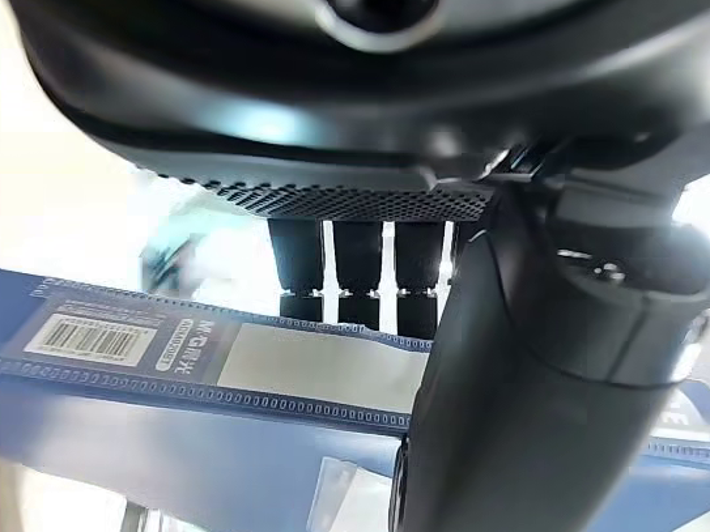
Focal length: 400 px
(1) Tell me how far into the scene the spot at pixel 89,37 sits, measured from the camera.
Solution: That's 0.048 meters.
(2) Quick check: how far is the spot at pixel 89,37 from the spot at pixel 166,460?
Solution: 0.116 meters
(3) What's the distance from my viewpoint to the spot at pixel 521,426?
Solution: It's 0.057 meters away.
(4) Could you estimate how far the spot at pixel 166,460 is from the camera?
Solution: I'd estimate 0.123 meters.
